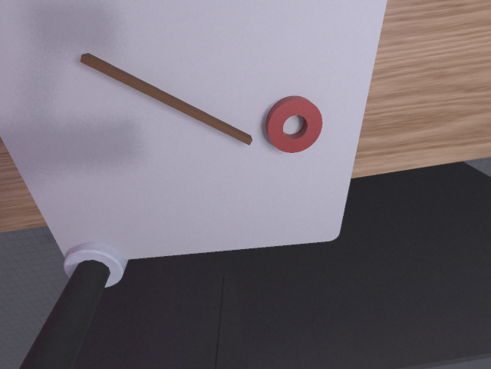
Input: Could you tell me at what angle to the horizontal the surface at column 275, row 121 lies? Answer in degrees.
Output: 0
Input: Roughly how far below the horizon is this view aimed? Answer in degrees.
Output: 58
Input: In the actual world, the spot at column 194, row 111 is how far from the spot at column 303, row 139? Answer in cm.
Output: 14.4
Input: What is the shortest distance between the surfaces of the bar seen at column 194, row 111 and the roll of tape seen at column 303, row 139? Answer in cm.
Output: 2.1
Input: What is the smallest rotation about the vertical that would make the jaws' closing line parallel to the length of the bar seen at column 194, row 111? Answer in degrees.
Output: 30
